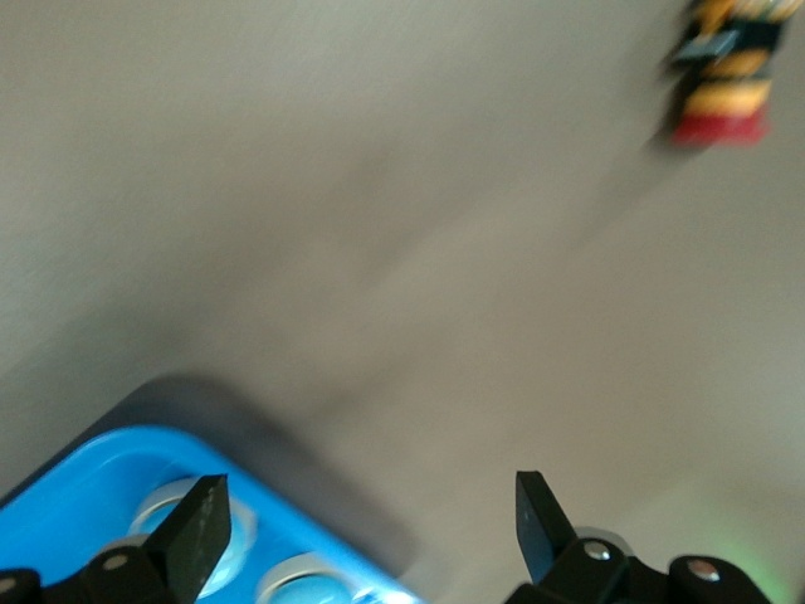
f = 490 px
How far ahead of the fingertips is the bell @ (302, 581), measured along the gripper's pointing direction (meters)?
0.117 m.
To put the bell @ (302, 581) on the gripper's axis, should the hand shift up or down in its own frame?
Down.
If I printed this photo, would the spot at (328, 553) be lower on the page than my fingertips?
Yes.
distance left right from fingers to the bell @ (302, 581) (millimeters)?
Left 51 mm.
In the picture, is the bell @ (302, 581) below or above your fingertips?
Below.
